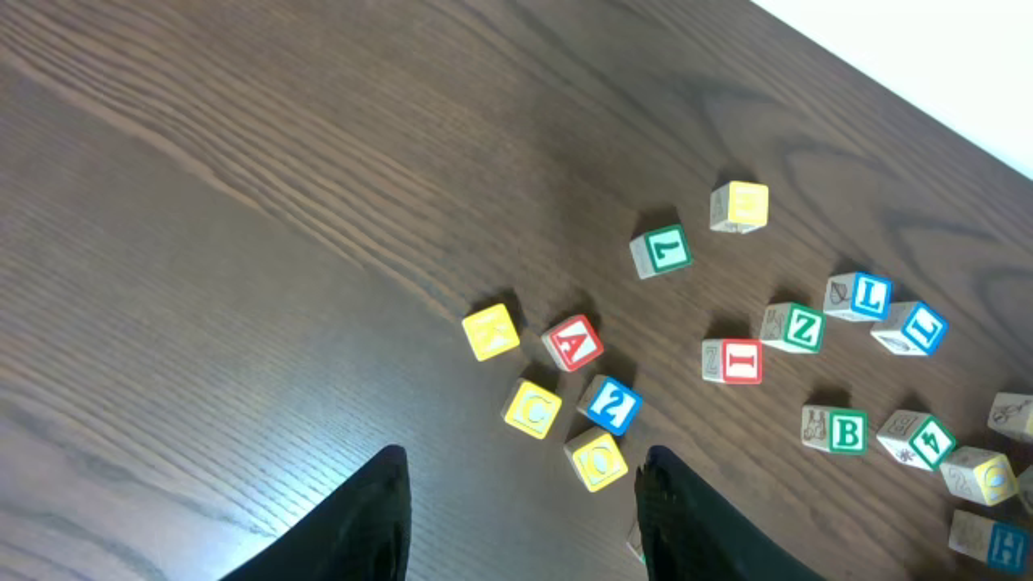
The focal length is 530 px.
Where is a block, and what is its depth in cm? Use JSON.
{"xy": [909, 333], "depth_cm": 38.6}
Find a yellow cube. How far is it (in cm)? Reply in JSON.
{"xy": [489, 328], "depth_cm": 34.8}
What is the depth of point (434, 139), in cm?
38.7
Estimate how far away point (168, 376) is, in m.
0.35
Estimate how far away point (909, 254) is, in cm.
42.6
